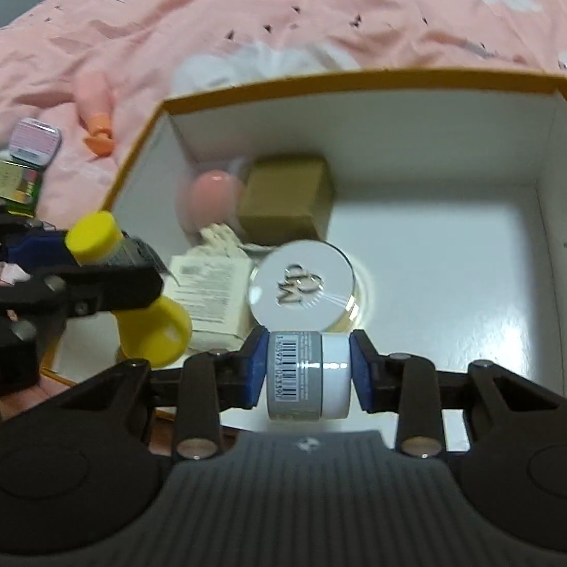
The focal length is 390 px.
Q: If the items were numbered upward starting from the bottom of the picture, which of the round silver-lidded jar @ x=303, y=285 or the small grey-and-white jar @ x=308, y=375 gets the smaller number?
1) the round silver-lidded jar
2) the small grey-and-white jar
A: 2
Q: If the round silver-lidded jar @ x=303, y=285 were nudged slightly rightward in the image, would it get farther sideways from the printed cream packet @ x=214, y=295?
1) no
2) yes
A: 2
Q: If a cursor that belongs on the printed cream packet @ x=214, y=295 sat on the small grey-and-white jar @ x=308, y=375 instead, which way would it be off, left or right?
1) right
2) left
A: 1
